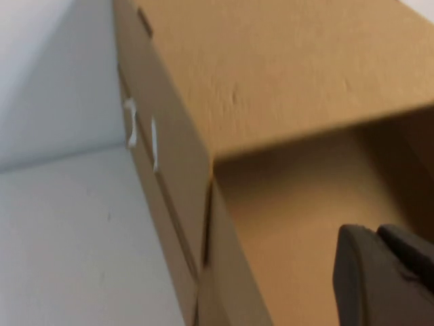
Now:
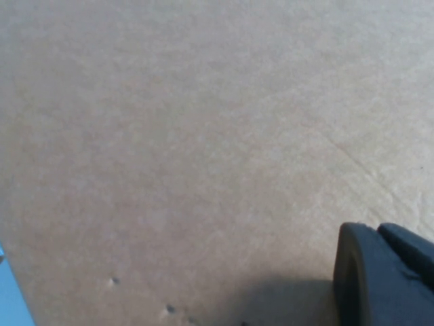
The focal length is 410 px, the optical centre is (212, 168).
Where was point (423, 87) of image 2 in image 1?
[352, 43]
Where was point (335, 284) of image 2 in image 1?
on the gripper
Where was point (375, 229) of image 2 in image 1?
on the gripper
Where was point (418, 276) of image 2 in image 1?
on the gripper
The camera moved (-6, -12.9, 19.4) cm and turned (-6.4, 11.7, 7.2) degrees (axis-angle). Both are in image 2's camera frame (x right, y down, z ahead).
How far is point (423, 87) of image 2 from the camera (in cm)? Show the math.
Same point in image 1: (352, 43)
Lens distortion: small
Without the rotation = (352, 43) rotated by (6.4, -11.7, -7.2) degrees = (248, -14)
Shift in x = 248 - 423 = -175 px
Pixels from centre = 248 - 212 = 36 px
Depth = (focal length * move right - pixels from centre * move ahead) / shift = (410 * (-6) - 36 * 19.4) / (-175) = (-2460 - 698.4) / (-175) = -3158.4 / (-175) = 18.0 cm
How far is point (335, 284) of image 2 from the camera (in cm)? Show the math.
Same point in image 1: it moves with the camera, so can't triangulate
Depth by eye ≈ 11.8 cm
